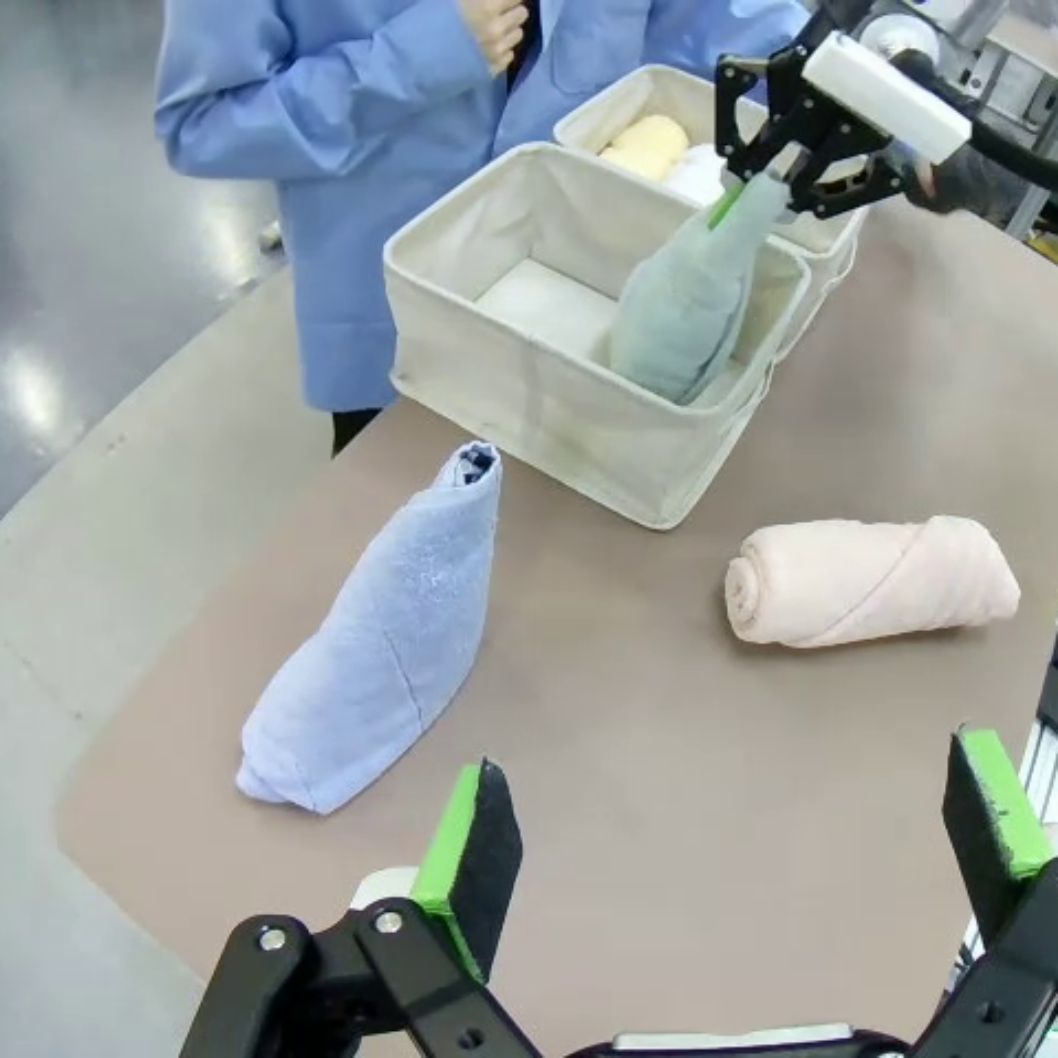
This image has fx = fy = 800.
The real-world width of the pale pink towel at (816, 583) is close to 3.3 in.
